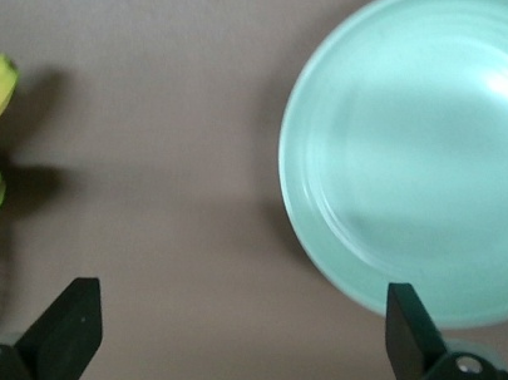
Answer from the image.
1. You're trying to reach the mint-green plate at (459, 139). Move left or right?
right
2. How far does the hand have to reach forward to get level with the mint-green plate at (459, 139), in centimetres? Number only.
13.6
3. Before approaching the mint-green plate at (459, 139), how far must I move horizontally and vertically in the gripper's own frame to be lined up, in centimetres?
12.3 right / 4.2 up
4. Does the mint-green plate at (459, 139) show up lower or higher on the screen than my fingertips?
higher
